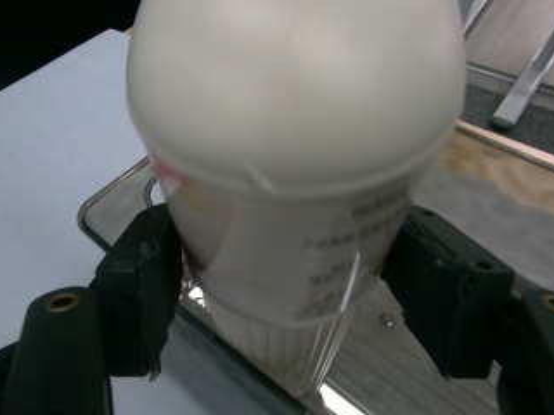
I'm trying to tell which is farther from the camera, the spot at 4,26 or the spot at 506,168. The spot at 4,26.
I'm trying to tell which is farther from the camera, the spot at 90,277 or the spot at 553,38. The spot at 553,38.
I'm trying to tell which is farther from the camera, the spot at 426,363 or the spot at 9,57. The spot at 9,57.
